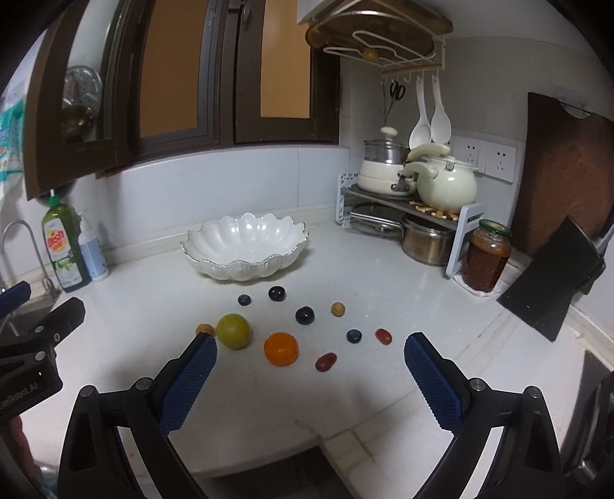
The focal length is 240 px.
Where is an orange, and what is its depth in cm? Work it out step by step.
Pixel: (281, 348)
Edge pixels: (263, 349), (299, 349)
Size in the image = 299 − 263 = 36 px
Physical size ≈ 4.5 cm
Depth = focal length × physical size / size in the image = 240 × 4.5 / 36 = 30.0 cm
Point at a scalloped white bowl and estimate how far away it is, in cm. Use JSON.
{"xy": [245, 245], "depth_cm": 59.1}
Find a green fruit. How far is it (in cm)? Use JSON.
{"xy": [234, 331], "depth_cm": 28.9}
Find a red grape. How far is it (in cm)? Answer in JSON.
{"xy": [325, 362], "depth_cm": 28.1}
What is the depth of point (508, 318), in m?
0.343
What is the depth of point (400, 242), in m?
0.654
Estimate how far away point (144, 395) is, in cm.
5.8
